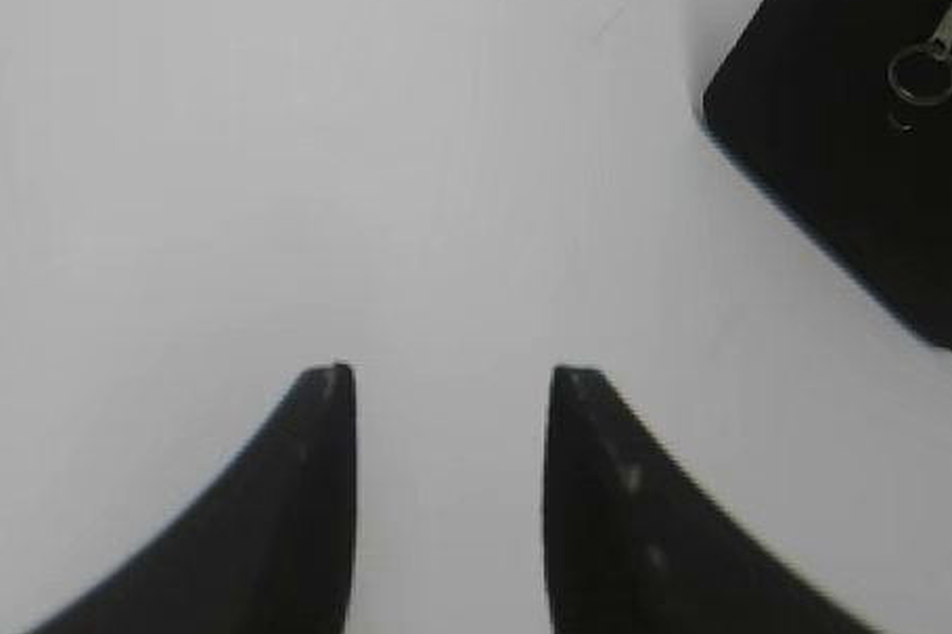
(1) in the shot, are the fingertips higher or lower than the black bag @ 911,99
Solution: The fingertips are lower in the shot.
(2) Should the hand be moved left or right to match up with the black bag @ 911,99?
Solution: Right for the black bag @ 911,99.
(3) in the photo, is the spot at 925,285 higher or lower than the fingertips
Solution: In the photo, the spot at 925,285 appears higher than the fingertips.
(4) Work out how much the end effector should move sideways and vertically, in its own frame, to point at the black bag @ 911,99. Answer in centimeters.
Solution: It's 17.9 centimeters to the right and 4.2 centimeters down.
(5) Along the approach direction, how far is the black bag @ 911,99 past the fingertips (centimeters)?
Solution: The black bag @ 911,99 is 28.3 centimeters ahead.
